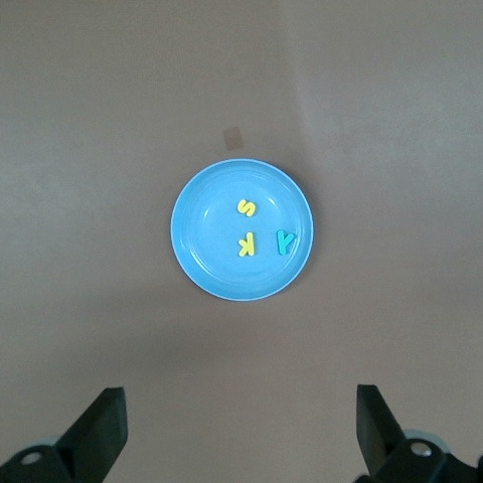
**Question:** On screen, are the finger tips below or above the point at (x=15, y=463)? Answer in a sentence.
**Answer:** In the frame, the finger tips are above the point at (x=15, y=463).

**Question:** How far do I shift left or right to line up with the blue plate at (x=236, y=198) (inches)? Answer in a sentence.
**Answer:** The arm's lateral step to align the jaws with the blue plate at (x=236, y=198) is 1.3 inches left.

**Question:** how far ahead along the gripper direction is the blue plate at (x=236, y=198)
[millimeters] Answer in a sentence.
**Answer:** Projected onto the approach axis, the distance from the fingertips to the blue plate at (x=236, y=198) comes to 400 millimeters.

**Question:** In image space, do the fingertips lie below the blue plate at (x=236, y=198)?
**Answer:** Yes.

